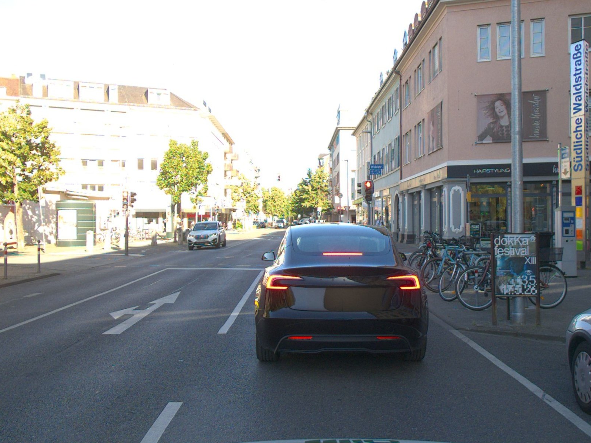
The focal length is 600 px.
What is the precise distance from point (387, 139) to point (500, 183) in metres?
19.8

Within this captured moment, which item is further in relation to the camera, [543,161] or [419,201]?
[419,201]

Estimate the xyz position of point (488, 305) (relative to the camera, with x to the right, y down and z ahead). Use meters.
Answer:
(3.21, 1.34, 9.81)

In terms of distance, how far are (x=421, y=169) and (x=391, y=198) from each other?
10.5 m

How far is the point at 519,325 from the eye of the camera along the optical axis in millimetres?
8220

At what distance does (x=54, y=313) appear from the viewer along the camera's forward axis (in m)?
10.4

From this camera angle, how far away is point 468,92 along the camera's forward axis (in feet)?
87.9

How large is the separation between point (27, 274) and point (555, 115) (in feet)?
70.6

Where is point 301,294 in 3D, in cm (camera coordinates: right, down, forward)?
(6, 67, 575)

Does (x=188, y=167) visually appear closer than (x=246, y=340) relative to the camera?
No

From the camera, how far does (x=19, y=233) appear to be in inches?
1336

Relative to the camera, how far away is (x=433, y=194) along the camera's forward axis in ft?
105

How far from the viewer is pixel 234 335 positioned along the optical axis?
7.91 meters

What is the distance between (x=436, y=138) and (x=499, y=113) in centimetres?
382

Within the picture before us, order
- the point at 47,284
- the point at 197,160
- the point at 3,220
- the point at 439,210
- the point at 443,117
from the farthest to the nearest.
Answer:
the point at 197,160, the point at 3,220, the point at 439,210, the point at 443,117, the point at 47,284

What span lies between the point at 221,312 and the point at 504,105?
2041cm

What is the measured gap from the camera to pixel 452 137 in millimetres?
27069

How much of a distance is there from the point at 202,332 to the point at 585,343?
503cm

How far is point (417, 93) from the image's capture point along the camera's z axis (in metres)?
34.2

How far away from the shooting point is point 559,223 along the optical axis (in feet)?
47.7

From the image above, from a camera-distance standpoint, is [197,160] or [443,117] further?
[197,160]

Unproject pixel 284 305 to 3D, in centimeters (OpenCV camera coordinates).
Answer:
(-10, 76, 566)

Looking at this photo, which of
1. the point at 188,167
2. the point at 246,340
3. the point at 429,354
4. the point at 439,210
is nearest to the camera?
the point at 429,354
